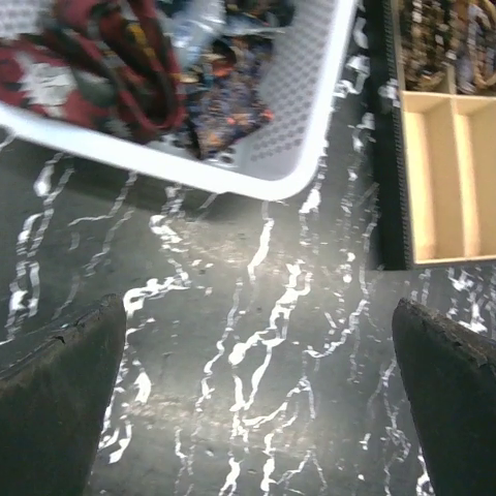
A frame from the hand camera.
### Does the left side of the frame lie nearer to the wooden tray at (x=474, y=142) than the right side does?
no

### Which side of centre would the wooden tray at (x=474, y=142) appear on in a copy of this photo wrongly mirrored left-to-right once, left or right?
left

